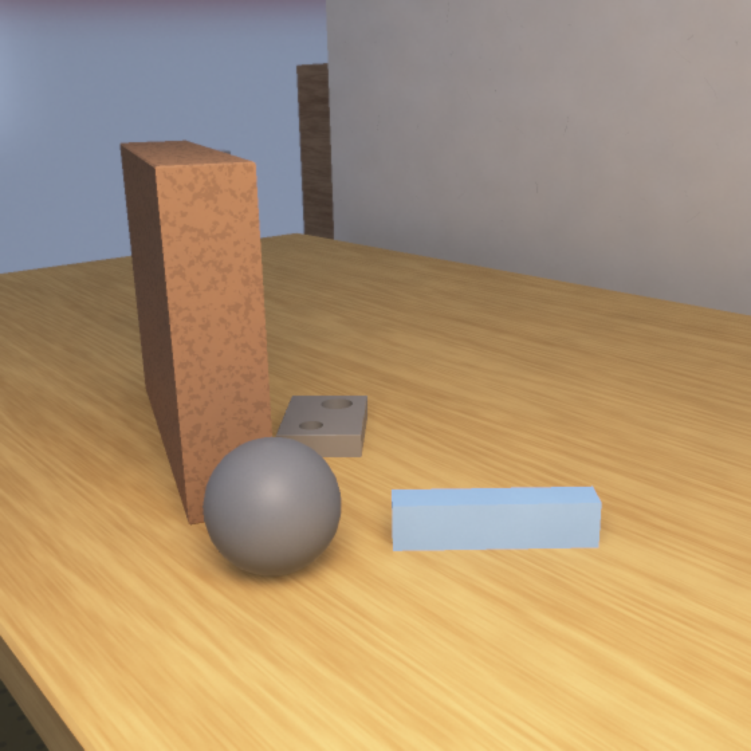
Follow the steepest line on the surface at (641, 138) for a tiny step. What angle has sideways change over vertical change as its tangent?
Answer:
~0 degrees.
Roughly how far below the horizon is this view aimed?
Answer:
~18 degrees.
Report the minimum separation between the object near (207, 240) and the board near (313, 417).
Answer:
~1.5 cm.
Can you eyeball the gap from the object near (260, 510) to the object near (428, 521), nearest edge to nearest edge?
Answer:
~2.3 cm.
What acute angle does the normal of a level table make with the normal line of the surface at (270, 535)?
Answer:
~89 degrees.
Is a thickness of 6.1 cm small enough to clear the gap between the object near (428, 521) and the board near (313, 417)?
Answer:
Yes.
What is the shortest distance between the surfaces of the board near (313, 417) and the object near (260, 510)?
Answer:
~8.9 cm.
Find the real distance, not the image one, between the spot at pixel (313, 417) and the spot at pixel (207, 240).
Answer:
~15.7 cm.
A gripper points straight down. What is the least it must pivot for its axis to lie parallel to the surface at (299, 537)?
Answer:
~3 degrees.
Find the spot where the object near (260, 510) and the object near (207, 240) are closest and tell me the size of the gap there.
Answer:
~2.3 cm.
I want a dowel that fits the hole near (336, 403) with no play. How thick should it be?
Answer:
~1.9 cm.
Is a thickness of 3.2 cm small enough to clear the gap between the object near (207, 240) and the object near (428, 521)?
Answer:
Yes.
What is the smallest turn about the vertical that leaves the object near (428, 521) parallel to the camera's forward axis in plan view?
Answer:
~89 degrees.
